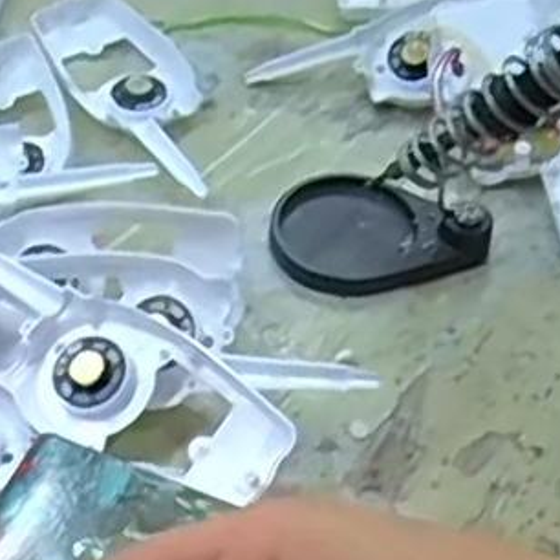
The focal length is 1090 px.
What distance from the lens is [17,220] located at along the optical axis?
1.448 feet

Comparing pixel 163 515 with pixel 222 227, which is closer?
pixel 163 515

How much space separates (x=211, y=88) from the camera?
56.5 centimetres

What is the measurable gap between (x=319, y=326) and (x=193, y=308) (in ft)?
0.224

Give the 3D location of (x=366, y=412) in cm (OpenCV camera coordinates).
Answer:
(3.4, 5.2, 42.6)

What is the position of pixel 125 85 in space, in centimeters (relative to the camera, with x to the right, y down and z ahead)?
(-7.8, -9.8, 54.7)

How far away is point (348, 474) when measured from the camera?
0.408m

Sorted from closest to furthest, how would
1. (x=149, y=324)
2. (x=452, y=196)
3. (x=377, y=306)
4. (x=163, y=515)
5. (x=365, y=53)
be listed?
(x=163, y=515) < (x=149, y=324) < (x=377, y=306) < (x=452, y=196) < (x=365, y=53)

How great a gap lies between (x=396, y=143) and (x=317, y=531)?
363 mm

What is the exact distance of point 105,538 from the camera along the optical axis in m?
0.281

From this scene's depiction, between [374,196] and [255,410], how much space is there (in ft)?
0.509

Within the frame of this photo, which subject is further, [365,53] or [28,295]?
[365,53]

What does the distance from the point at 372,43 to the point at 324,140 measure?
0.250 ft

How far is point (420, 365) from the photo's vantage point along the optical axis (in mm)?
444

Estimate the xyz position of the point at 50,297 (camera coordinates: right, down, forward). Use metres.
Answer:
(-0.089, 0.007, 0.415)

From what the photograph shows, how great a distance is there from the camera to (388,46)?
576 mm

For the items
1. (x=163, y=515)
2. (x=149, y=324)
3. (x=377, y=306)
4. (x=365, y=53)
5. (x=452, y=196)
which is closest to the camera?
(x=163, y=515)

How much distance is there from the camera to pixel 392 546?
21.1 centimetres

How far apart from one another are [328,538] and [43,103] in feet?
1.277

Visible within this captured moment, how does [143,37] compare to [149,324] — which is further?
[143,37]

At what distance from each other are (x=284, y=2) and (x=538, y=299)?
0.241 meters

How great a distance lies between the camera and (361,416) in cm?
42.4

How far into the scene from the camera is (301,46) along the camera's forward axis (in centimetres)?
59.1
